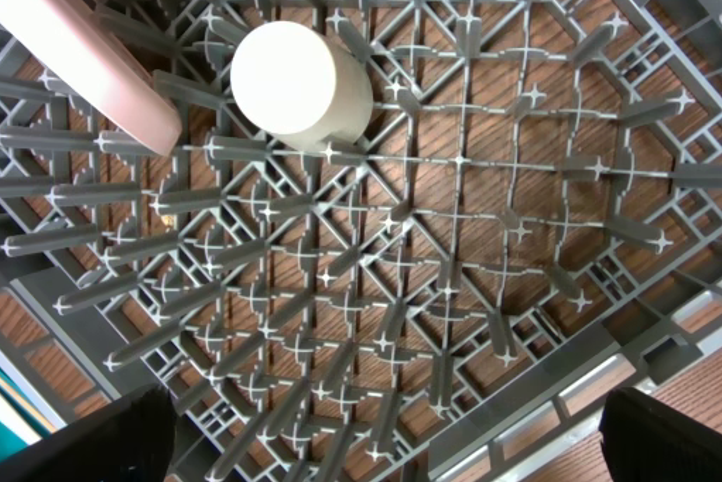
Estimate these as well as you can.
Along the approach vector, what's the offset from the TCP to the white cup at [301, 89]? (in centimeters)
17.8 centimeters
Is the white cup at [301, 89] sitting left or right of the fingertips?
left
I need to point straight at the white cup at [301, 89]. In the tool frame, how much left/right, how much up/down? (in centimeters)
4.6 centimeters to the left, 4.5 centimeters up
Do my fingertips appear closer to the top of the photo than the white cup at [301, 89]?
no
